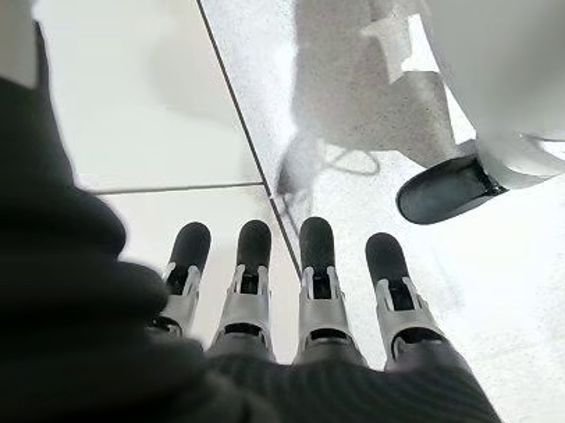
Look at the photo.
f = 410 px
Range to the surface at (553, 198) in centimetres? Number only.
44.8
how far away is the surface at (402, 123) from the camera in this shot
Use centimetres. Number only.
46.3
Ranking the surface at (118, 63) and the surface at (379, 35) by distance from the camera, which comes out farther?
surface at (379, 35)
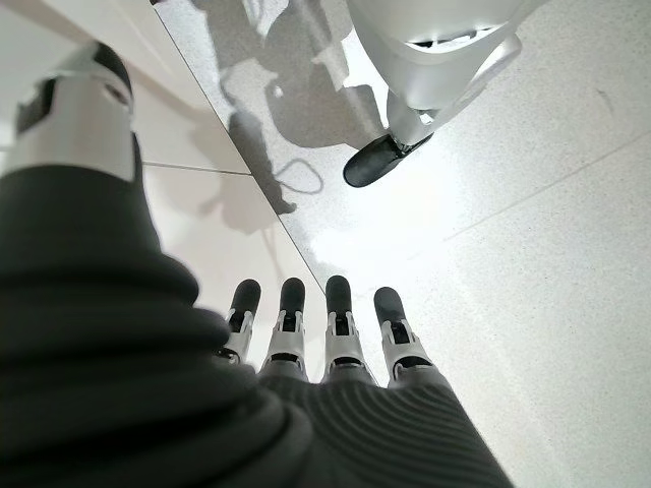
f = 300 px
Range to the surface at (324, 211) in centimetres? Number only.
55.2
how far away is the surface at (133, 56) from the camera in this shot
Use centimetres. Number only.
29.3
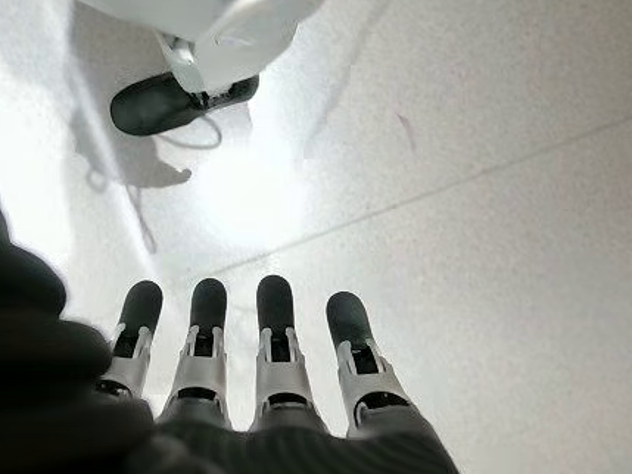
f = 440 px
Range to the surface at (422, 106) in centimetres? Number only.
55.0
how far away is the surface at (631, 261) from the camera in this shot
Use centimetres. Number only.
63.3
